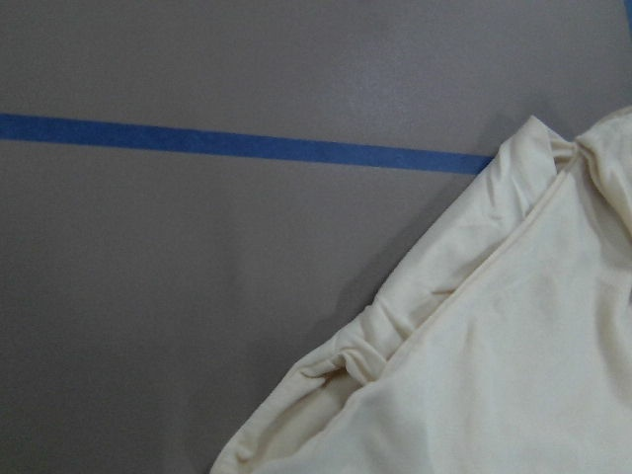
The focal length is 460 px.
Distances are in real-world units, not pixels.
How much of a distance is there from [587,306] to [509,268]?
5.1 cm

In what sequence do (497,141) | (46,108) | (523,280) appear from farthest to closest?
(497,141)
(523,280)
(46,108)

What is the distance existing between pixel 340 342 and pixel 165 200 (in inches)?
3.41

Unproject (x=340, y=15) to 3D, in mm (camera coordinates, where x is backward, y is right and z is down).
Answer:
(-213, 11, -104)

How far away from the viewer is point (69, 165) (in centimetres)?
16.8

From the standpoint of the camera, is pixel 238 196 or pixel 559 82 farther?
pixel 559 82

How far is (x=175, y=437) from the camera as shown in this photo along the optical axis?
0.530 feet

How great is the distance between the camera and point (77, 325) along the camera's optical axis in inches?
6.28

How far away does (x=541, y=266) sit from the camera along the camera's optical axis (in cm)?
20.4

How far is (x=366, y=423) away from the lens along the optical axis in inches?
6.69

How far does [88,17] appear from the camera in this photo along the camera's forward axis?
0.180 m

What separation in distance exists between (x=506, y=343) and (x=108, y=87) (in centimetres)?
19.1

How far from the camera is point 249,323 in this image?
6.93 inches

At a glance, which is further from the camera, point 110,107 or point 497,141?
point 497,141

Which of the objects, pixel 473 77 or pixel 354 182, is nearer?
pixel 354 182

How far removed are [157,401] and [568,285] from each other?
18.1 centimetres

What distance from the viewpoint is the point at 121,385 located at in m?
0.160

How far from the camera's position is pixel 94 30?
0.180 meters

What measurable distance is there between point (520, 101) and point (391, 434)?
17.4 centimetres

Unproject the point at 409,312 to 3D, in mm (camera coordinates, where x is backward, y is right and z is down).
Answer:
(-185, 37, 29)

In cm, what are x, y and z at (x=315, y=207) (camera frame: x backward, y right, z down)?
(-19.2, 0.0, -1.3)

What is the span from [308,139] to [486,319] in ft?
0.348

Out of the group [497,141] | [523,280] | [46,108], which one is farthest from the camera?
[497,141]
